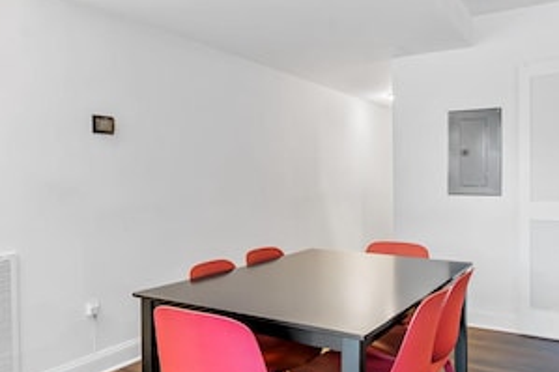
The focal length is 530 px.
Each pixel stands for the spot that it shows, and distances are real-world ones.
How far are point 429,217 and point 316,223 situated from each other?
1.50m

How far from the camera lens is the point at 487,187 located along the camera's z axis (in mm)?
4607

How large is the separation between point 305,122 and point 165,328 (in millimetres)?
4453

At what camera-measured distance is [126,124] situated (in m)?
3.51

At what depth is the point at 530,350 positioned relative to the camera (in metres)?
3.96

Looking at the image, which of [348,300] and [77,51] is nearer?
[348,300]

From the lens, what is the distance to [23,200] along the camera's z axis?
9.14 feet

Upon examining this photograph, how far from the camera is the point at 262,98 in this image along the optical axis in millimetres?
5111

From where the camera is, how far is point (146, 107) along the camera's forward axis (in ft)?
12.1

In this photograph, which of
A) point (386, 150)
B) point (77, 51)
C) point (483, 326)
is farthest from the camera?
point (386, 150)

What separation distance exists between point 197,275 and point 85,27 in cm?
180

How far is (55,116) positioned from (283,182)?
2.80 m

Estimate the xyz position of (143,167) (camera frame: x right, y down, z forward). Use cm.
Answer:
(-97, -13, 364)

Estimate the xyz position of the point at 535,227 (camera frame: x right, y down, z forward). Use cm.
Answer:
(194, 34, 441)

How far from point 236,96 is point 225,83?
19 centimetres

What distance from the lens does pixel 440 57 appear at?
15.7 ft

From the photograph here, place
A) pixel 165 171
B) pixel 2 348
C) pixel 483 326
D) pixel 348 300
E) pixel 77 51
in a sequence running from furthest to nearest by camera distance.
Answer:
pixel 483 326, pixel 165 171, pixel 77 51, pixel 2 348, pixel 348 300

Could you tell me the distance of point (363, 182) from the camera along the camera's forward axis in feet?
23.7

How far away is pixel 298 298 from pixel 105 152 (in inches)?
75.4

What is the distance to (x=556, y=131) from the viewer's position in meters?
4.33

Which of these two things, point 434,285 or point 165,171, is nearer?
point 434,285

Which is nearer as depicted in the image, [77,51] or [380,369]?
[380,369]

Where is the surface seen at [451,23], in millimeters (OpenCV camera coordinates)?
(1147, -1103, 3958)
